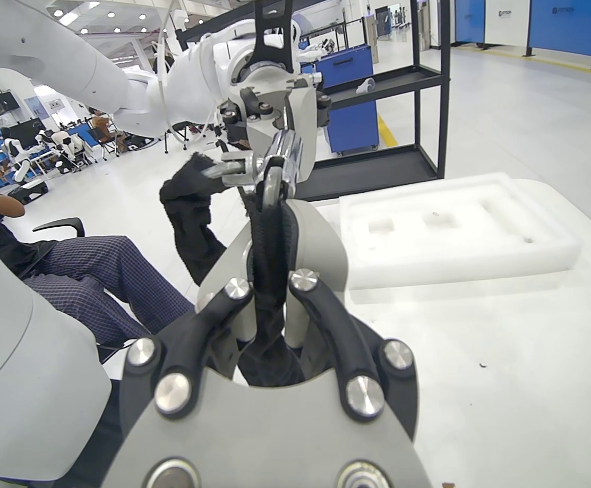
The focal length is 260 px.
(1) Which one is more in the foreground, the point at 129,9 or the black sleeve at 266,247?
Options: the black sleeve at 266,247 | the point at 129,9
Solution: the black sleeve at 266,247
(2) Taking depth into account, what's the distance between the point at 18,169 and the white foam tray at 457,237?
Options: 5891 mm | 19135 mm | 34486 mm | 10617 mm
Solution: 5891 mm
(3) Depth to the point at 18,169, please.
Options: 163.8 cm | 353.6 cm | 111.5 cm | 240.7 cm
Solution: 353.6 cm
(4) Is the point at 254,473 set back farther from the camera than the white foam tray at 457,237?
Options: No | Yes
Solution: No
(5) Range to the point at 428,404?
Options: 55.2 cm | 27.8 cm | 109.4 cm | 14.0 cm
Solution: 27.8 cm
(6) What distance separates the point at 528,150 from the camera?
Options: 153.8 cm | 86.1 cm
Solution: 153.8 cm
